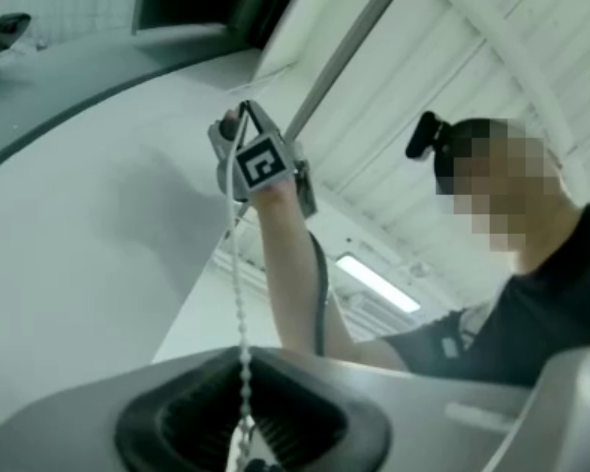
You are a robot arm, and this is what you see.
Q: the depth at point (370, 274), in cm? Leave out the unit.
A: 219.1
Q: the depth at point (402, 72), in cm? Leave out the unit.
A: 121.4
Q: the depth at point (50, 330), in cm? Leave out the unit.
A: 13.2
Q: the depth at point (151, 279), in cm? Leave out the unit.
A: 22.6
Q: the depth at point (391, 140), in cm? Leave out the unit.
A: 154.6
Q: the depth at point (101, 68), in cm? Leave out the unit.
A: 32.5
